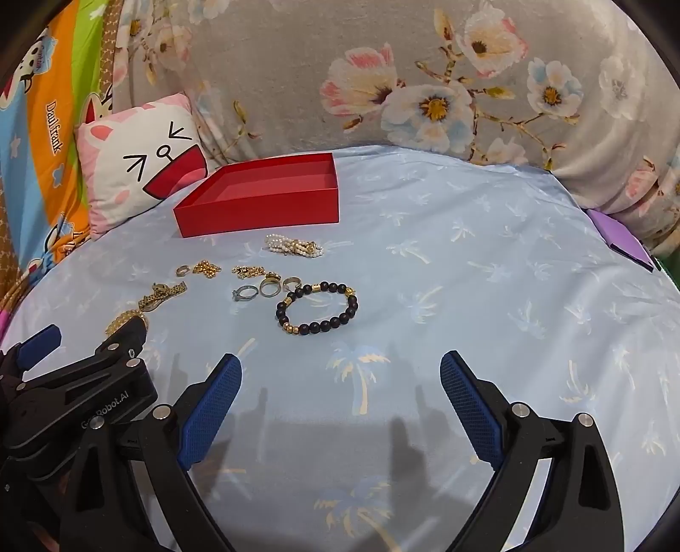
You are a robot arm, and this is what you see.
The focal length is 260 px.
Prompt: Camera-wise, the point at <404, 267> or the point at <284, 98>, which is closer?
Response: The point at <404, 267>.

Prompt: For the log: distance between the point at <284, 98> and the point at <245, 463> (centimeters)?
Response: 67.9 cm.

Prompt: From where this photo was taken, how far away is the point at <216, 449> (centimeters)?
Response: 12.2 cm.

Prompt: From where the camera sits, does the point at <424, 448> lie nearer than the point at <228, 215>?
Response: Yes.

Prompt: From this vantage point, how far off is the point at <245, 463> (centimeters)?
Response: 11.7 cm.

Prompt: How far apart, point to point, are the point at <449, 366> and the point at <216, 449> (centimeters)?
Response: 13.7 cm.

